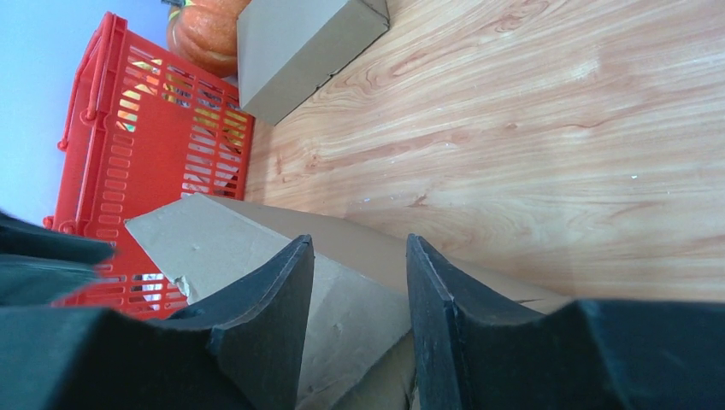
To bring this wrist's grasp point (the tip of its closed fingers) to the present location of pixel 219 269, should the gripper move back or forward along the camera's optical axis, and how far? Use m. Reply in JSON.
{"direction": "forward", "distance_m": 0.043}

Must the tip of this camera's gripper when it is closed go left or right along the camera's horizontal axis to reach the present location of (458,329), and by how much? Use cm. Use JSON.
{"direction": "right", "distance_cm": 2.5}

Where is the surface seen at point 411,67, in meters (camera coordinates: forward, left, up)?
(0.405, -0.058, 0.150)

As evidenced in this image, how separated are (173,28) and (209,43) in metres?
0.103

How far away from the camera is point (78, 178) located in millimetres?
682

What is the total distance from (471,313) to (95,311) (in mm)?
59

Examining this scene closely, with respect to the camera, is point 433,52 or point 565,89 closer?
point 565,89

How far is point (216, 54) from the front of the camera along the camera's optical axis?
639 millimetres

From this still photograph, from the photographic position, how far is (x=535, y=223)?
287mm

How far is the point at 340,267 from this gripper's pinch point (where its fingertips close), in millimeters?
29

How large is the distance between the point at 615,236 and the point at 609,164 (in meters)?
0.051

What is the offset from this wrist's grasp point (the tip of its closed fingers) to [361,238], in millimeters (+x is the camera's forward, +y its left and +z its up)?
(147, -8, -11)

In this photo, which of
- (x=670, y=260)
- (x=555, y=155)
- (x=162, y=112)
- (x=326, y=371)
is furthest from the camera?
(x=162, y=112)

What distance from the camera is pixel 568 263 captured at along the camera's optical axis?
0.266 m

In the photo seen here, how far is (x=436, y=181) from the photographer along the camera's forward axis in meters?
0.360

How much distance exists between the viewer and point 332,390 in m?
0.121

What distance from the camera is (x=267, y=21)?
538 mm

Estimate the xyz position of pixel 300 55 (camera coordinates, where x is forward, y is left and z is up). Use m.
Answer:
(0.468, 0.075, 0.189)

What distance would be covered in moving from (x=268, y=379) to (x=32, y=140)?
33.01 inches

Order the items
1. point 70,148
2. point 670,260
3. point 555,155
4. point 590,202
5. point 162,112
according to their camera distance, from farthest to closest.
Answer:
point 70,148 > point 162,112 > point 555,155 > point 590,202 > point 670,260

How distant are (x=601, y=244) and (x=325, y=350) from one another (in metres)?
0.218

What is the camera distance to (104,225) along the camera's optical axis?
0.478 meters

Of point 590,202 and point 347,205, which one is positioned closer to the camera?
point 590,202

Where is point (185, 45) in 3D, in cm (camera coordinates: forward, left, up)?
(63.3, 30.1, 27.4)

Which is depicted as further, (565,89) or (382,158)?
(382,158)

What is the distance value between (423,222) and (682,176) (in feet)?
0.648

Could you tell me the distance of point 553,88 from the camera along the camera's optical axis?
292 millimetres
